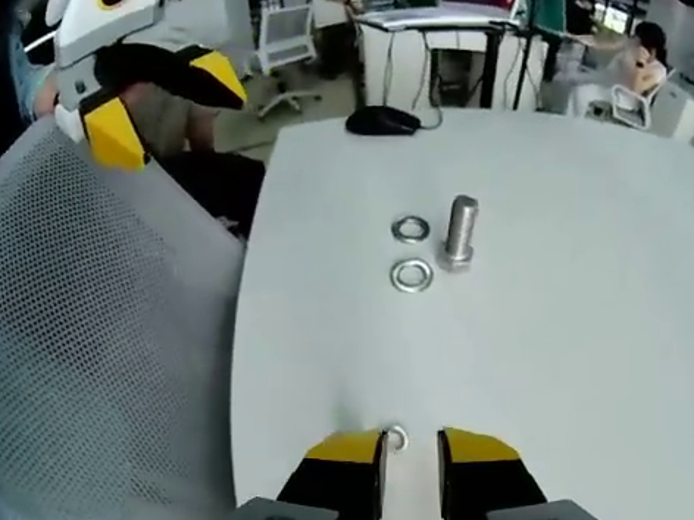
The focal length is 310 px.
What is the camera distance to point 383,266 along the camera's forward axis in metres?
0.267

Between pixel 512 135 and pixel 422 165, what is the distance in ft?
0.600

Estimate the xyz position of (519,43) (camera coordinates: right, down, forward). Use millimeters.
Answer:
(946, -1374, 1341)

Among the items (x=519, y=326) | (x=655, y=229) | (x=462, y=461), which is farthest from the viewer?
(x=655, y=229)

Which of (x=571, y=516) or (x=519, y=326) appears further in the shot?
(x=519, y=326)

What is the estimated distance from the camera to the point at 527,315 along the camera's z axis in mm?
214

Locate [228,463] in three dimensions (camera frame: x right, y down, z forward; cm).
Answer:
(-10.9, 16.4, 20.8)

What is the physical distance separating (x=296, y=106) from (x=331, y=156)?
2.442m

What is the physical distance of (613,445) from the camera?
0.128 meters

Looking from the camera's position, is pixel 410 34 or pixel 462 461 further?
pixel 410 34

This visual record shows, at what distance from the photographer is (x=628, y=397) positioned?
14.7 centimetres

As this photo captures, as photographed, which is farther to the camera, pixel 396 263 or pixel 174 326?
pixel 396 263

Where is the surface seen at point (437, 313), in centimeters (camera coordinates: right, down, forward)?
(6.9, 4.1, 22.9)

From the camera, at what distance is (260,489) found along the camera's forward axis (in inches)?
6.29

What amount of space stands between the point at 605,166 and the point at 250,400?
55.1 centimetres

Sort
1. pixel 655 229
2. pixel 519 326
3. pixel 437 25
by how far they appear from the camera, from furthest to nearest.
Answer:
pixel 437 25, pixel 655 229, pixel 519 326

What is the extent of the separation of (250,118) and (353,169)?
2.698m

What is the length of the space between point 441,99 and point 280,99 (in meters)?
1.366

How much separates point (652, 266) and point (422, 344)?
28.1 centimetres

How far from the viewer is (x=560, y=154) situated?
36.9cm

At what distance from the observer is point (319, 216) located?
0.325 metres

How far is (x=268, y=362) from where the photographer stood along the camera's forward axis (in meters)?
0.223

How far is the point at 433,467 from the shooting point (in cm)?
15.5
